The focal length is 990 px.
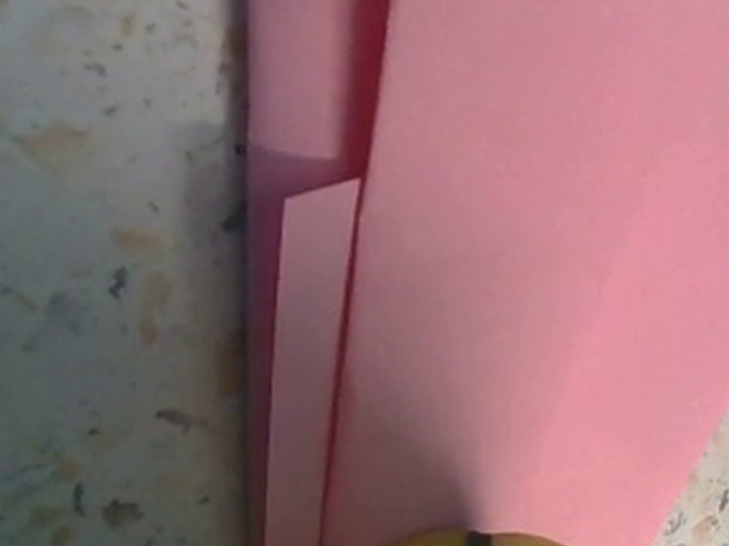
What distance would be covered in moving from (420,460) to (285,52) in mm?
37

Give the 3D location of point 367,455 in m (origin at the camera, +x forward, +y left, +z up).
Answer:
(0.083, 0.000, -0.015)

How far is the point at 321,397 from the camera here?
79 millimetres

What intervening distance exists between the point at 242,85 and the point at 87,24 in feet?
0.039

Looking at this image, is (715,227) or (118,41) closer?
(118,41)

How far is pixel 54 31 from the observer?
64mm

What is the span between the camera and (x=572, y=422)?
0.322 feet

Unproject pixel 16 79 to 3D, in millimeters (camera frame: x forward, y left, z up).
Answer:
(63, 22, 12)

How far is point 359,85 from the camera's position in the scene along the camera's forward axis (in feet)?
0.243

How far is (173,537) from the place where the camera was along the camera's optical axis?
77 millimetres

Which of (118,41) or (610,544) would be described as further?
(610,544)

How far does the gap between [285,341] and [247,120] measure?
17 millimetres

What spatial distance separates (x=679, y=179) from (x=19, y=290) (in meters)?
0.064

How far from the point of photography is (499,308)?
88 mm

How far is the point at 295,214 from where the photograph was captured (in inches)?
2.92

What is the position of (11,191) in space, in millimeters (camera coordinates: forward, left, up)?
(65, 22, 5)

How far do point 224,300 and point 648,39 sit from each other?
0.046 metres

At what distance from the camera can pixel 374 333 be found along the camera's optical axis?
80mm

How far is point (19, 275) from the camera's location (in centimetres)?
6.6
